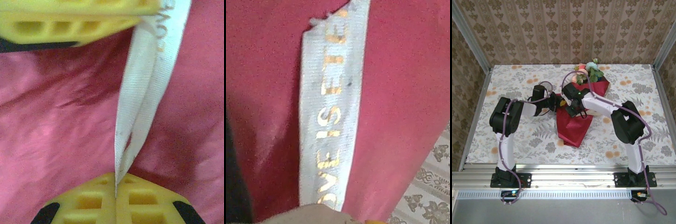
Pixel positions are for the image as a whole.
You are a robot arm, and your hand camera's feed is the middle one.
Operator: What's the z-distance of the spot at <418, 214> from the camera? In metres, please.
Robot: It's about 0.681 metres away.
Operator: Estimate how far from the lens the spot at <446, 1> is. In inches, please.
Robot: The depth is 5.0 inches.
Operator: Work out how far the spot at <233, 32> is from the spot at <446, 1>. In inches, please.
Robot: Straight line: 4.0 inches.
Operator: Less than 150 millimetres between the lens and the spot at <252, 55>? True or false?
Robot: true
